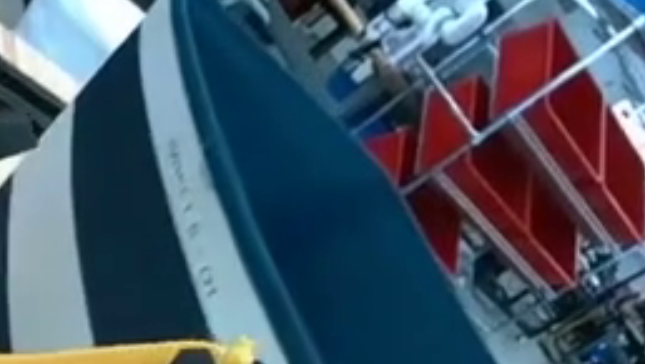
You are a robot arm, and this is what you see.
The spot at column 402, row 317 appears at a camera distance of 23.1 in.
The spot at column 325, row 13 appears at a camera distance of 145.4 in.
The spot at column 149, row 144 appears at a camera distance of 14.8 in.
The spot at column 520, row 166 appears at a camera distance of 134.8 in.
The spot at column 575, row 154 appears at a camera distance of 130.7 in.
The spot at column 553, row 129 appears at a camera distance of 127.0 in.
